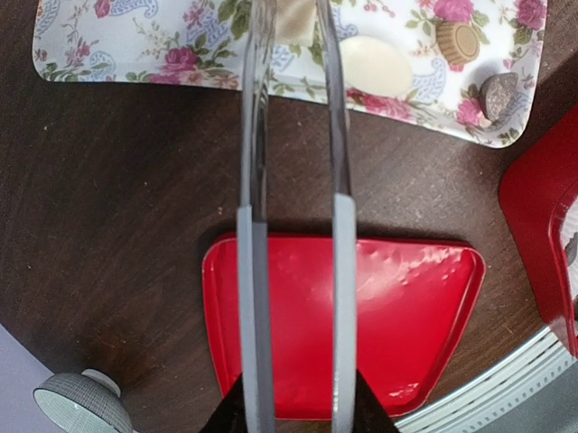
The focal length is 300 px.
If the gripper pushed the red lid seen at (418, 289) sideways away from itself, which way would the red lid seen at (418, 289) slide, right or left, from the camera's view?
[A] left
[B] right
[B]
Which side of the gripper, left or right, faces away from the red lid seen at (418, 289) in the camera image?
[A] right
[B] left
[B]
